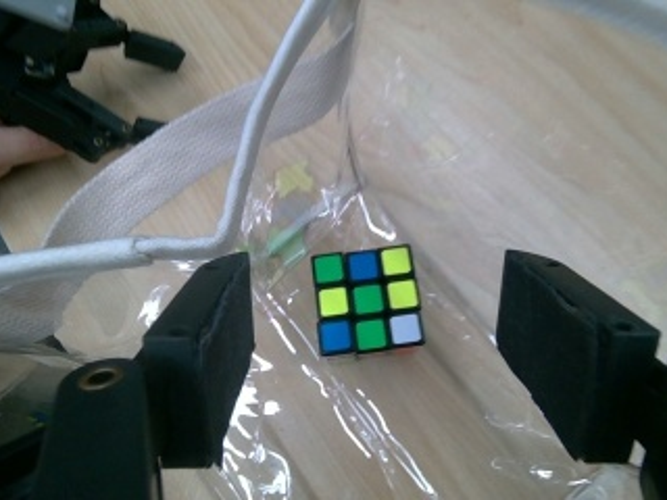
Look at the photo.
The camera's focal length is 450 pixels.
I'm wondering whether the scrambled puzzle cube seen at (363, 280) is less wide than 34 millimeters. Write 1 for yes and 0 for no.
0
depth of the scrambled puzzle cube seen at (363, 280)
It's 9.8 inches away.
